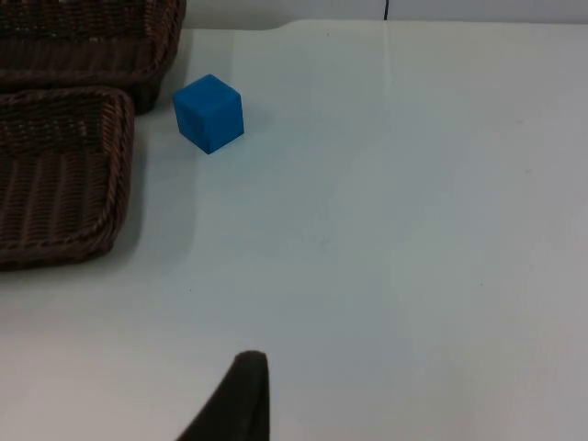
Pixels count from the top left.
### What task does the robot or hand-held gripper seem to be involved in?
It seems to be picking up a small block, perhaps to place it in a container.

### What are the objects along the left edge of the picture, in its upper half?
They are dark brown woven baskets.

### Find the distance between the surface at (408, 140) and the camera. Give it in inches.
22.9

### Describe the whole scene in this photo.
A white tabletop is mostly empty, with two dark brown woven baskets partly in view at the left and a blue cube near them. A dark shape, likely part of the gripper, pokes in from the bottom edge.

